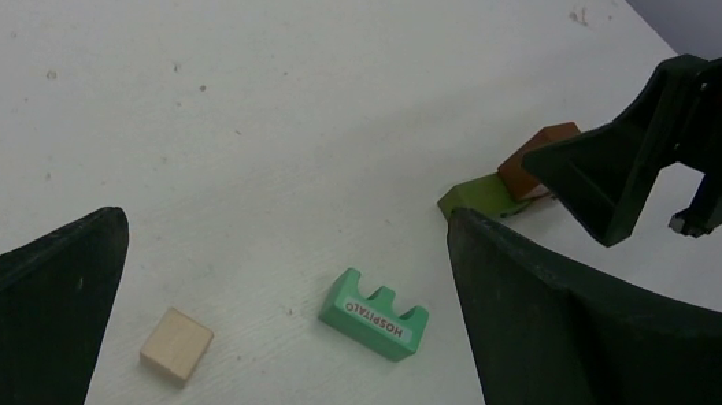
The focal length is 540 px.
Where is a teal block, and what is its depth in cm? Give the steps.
Pixel: (367, 320)
Edge pixels: (331, 291), (420, 341)
Apparent span = sqrt((420 - 331)^2 + (341 - 291)^2) = 102 px
Physical span: about 6.3 cm
Distance = focal length * physical span / apparent span = 540 * 6.3 / 102 = 33.4 cm
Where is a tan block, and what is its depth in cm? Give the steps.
Pixel: (180, 341)
Edge pixels: (160, 371), (192, 319)
Apparent span = sqrt((192 - 160)^2 + (371 - 319)^2) = 61 px
Physical span: about 3.1 cm
Distance = focal length * physical span / apparent span = 540 * 3.1 / 61 = 27.4 cm
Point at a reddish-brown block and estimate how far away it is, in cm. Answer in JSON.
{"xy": [524, 186], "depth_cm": 39.1}
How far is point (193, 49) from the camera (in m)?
0.432
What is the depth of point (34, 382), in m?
0.099
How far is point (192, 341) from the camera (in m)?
0.292
